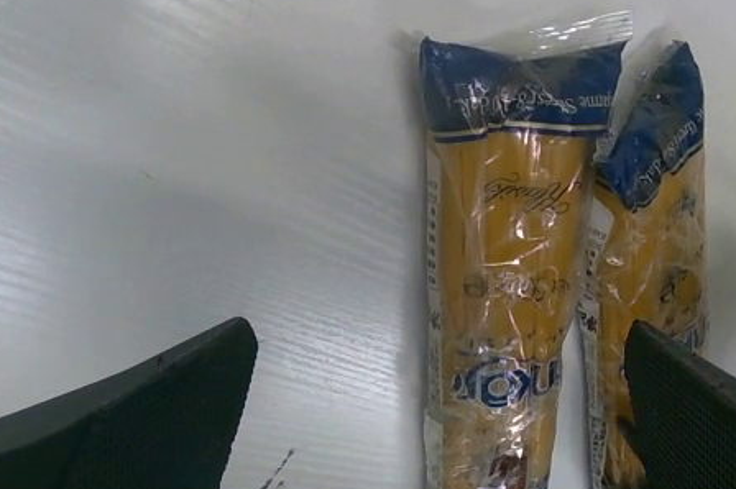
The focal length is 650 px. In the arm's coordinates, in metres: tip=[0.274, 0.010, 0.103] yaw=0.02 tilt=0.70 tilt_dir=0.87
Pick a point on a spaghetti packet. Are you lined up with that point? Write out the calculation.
Spaghetti packet: pixel (518, 118)
Where the gripper would land if lowered straight down: (315, 216)
Offset right in the picture ≈ 0.060 m
Offset up in the picture ≈ 0.035 m
Picture right, in the arm's axes = (cos(yaw), sin(yaw)) = (cos(0.02), sin(0.02)) = (1.000, 0.020)
Picture up, in the arm's axes = (-sin(yaw), cos(yaw)) = (-0.020, 1.000)
Move = offset right * picture right + offset up * picture up = 0.060 * (1.000, 0.020) + 0.035 * (-0.020, 1.000) = (0.059, 0.036) m
Target = tip + move = (0.274, 0.010) + (0.059, 0.036) = (0.333, 0.046) m
Distance to move = sqrt(0.059^2 + 0.036^2) = 0.069 m
Lined up (within 0.02 m)? 0.069 >= 0.02, so no
